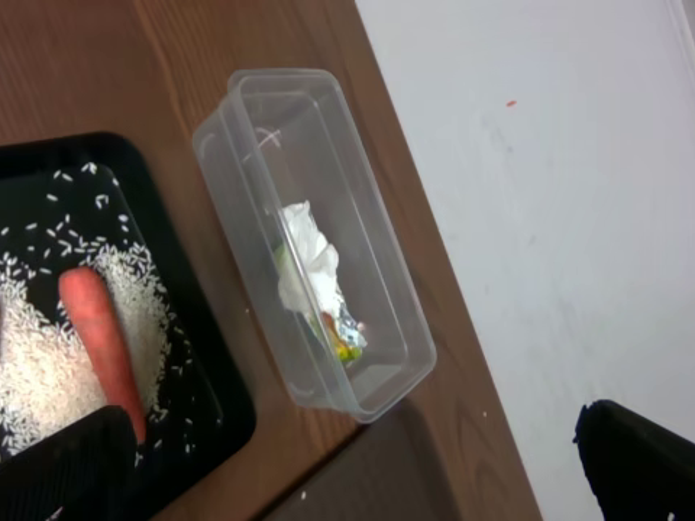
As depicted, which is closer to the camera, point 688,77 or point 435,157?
point 688,77

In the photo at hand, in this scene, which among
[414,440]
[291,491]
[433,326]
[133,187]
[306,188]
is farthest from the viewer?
[433,326]

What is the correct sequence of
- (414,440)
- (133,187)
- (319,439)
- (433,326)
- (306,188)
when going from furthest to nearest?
(433,326) > (414,440) > (306,188) > (319,439) > (133,187)

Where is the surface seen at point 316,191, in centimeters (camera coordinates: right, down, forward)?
(-3.4, -7.6, 52.5)

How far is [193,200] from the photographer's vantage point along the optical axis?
0.445 m

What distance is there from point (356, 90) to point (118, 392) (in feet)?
1.598

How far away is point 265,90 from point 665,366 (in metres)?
0.567

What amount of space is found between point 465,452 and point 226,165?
1.621ft

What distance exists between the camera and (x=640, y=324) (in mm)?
572

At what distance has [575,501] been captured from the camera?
0.712m

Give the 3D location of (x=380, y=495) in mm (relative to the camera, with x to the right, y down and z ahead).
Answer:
(36, 262, 520)

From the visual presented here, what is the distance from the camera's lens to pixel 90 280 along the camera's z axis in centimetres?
34.5

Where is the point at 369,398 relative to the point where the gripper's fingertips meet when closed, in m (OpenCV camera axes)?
(0.020, 0.095, 0.342)

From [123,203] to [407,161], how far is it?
42.2cm

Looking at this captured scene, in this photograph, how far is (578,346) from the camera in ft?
2.077

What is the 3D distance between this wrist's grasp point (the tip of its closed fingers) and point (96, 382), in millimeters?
326

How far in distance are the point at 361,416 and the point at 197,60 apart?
38.4 centimetres

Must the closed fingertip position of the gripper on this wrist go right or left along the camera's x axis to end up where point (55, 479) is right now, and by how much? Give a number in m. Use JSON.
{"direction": "left", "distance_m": 0.046}

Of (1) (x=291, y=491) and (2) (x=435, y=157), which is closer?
(1) (x=291, y=491)

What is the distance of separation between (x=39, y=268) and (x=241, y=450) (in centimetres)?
22.4

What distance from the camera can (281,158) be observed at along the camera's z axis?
52.8cm

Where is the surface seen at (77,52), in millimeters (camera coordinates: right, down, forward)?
(-229, -176, 400)

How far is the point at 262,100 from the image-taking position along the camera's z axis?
1.501ft

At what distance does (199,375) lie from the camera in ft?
1.346

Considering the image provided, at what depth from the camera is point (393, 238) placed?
480 millimetres

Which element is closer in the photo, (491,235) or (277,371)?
(277,371)

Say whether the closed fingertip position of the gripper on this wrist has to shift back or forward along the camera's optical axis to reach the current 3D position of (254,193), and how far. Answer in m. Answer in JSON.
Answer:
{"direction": "forward", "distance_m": 0.306}
